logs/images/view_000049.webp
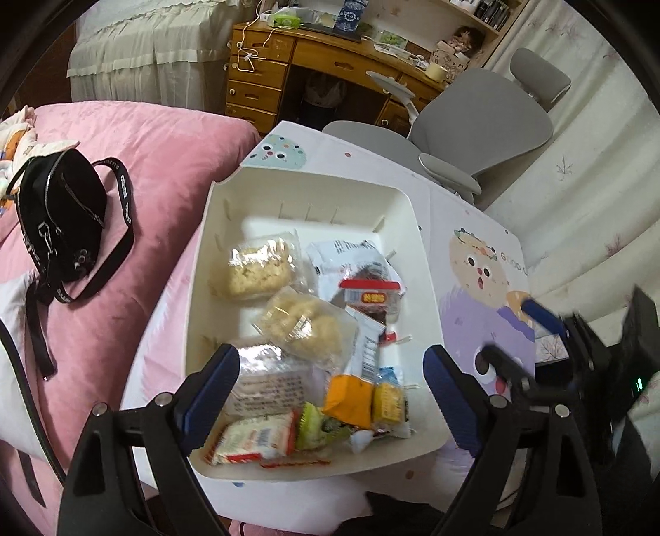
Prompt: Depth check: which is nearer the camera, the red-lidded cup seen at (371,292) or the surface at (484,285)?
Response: Going with the red-lidded cup seen at (371,292).

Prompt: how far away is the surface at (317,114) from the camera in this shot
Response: Looks like 133.6 cm.

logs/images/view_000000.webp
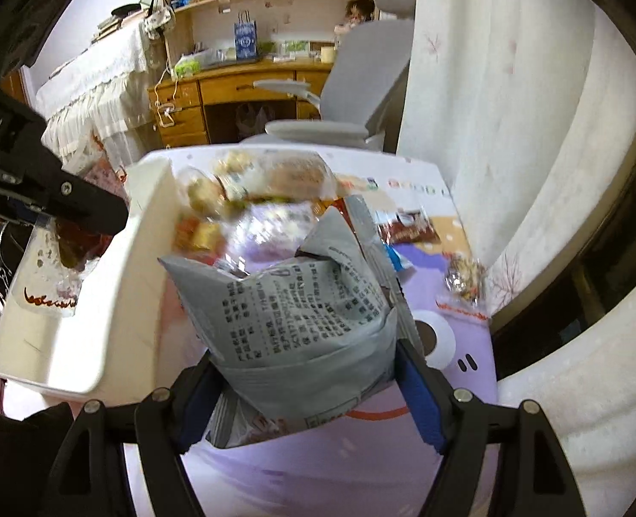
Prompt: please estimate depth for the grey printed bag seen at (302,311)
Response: I'd say 7.5 cm.

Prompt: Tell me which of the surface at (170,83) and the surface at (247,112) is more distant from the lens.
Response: The surface at (247,112) is more distant.

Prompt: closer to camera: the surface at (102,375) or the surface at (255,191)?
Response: I'd say the surface at (102,375).

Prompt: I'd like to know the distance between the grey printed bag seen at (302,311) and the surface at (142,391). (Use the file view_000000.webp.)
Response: Somewhere around 19.5 cm.

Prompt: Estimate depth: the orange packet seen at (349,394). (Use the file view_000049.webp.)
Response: Its depth is about 20.5 cm.

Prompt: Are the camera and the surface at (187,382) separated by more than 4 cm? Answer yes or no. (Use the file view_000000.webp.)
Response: Yes

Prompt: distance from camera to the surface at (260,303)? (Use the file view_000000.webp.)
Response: That's 7.4 cm.

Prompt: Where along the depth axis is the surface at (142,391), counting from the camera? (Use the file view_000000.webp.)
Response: Maybe 16.3 cm.

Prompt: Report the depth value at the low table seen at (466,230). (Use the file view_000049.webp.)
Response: The camera is 46.5 cm from the low table seen at (466,230).

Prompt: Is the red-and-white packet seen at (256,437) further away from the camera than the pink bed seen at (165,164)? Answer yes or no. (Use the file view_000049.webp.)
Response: No

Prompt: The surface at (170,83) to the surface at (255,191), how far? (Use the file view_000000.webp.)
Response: Straight line: 122.0 cm.

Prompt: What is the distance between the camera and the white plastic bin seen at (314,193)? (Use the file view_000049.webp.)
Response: Roughly 31.1 cm.

